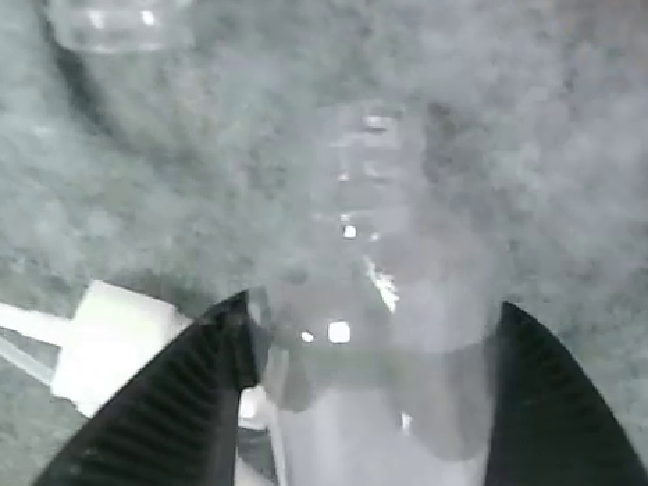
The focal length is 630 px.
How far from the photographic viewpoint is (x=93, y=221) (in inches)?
5.10

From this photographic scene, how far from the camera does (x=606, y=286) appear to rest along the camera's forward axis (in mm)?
128

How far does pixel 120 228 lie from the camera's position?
0.130 meters

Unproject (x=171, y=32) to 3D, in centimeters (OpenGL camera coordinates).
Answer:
(-2.7, 3.7, -11.1)

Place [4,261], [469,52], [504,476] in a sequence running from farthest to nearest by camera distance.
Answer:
[4,261]
[469,52]
[504,476]

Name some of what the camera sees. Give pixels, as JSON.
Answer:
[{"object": "clear bottle", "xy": [373, 228]}]

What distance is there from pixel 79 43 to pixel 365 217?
60 mm

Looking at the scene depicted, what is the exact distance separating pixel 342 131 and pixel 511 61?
3.3 centimetres

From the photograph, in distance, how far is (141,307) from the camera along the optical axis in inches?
4.71

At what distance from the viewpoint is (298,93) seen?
0.114 m

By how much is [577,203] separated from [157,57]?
84mm

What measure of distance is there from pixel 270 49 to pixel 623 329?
0.306 ft

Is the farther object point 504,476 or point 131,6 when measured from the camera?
point 131,6

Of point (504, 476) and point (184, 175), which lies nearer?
point (504, 476)

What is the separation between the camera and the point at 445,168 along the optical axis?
4.67 inches

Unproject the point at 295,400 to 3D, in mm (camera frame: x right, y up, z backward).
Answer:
(-5, -30, -123)

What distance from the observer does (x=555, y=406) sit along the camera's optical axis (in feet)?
0.321

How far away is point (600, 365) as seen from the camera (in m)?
0.138
